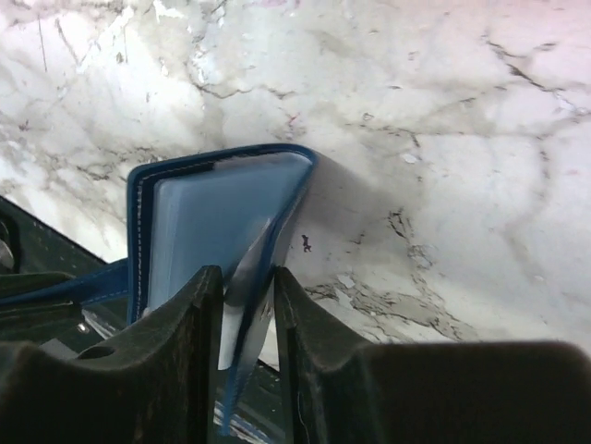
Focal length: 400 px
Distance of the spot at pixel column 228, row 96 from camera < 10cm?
Nope.

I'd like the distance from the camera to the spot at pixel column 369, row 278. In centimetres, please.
19.1cm.

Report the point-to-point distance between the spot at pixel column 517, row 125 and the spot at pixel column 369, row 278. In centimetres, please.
8.7cm.

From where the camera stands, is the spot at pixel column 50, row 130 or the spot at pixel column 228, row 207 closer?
The spot at pixel column 228, row 207.

